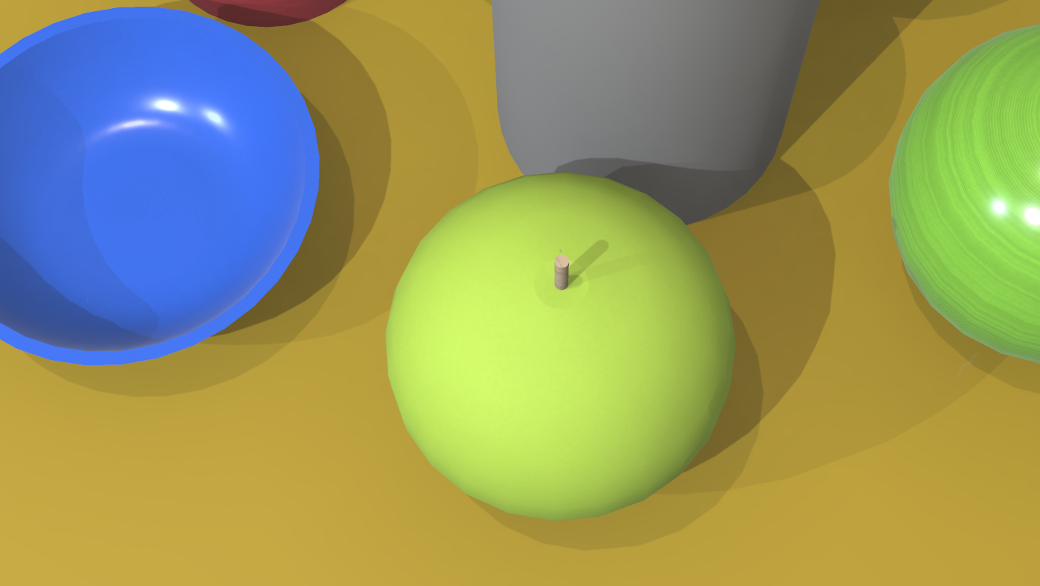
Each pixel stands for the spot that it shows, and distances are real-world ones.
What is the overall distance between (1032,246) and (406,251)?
0.136 m

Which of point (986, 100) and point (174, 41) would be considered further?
point (174, 41)

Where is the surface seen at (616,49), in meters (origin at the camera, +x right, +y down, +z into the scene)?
(0.018, -0.044, 0.297)

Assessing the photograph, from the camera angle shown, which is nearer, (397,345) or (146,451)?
(397,345)

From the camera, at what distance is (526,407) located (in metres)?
0.291

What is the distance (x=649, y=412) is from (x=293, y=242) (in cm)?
9.1

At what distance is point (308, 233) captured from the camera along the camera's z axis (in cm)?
36.8

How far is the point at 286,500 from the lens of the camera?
1.128 ft

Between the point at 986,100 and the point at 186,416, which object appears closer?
the point at 986,100

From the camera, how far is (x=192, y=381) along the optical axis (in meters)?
0.354

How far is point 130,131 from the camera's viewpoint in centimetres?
37.4

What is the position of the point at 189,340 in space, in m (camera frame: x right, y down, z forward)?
(-0.068, 0.010, 0.333)

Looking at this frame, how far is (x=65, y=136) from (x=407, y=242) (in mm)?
82

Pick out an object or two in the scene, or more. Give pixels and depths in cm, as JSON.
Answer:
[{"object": "bowl", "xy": [145, 183], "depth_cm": 36.8}]

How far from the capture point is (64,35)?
0.362 m

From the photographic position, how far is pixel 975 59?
12.74 inches

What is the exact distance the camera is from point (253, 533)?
34.1cm

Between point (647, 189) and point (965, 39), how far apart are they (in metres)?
0.094
